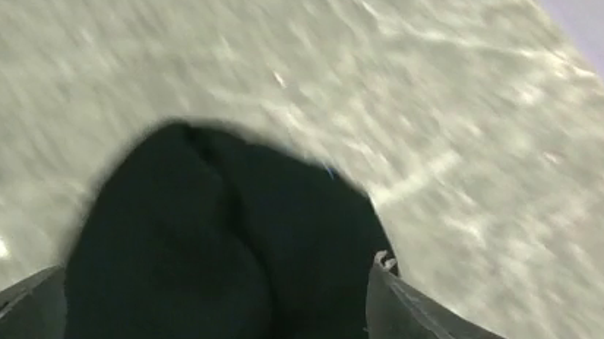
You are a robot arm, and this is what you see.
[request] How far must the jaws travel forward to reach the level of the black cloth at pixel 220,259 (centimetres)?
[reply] ~12.9cm.
